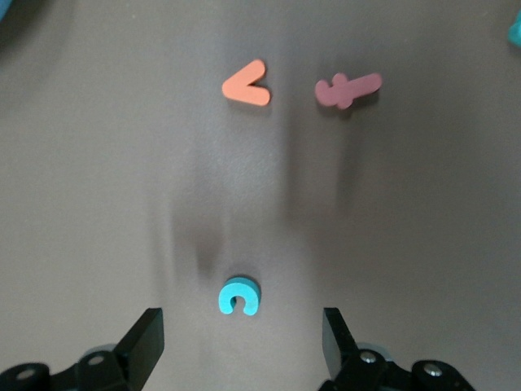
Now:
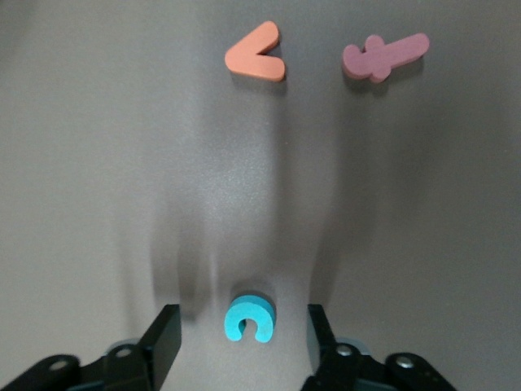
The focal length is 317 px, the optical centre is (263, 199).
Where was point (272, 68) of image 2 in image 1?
[259, 96]
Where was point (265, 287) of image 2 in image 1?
[252, 270]
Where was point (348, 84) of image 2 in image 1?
[319, 110]
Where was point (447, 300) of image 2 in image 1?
[396, 281]
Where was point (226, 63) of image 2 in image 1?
[223, 90]
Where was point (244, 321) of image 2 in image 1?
[235, 298]
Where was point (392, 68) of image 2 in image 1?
[353, 99]
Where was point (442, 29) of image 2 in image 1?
[392, 70]
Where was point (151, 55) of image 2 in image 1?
[162, 82]
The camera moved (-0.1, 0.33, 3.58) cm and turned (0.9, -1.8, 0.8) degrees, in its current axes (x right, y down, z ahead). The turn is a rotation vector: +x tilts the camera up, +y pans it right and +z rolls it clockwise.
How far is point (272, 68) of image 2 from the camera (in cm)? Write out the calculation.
Match in image 1: (259, 96)
Lens distortion: small
Without the rotation = (259, 96) rotated by (-0.9, 1.8, -0.8) degrees = (268, 101)
Shift in y = 101 - 68 = 33 px
Pixels from centre = 101 - 199 = -98 px
Depth = (focal length * move down - pixels from centre * move ahead) / shift = (317 * 0.33 - (-98) * 3.58) / 33 = (104.61 - (-350.84)) / 33 = 455.45 / 33 = 13.8 cm
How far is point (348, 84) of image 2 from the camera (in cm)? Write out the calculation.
Match in image 1: (319, 110)
Lens distortion: small
Without the rotation = (319, 110) rotated by (-0.9, 1.8, -0.8) degrees = (328, 114)
Shift in y = 114 - 84 = 30 px
Pixels from centre = 114 - 199 = -85 px
Depth = (focal length * move down - pixels from centre * move ahead) / shift = (317 * 0.33 - (-85) * 3.58) / 30 = (104.61 - (-304.3)) / 30 = 408.91 / 30 = 13.6 cm
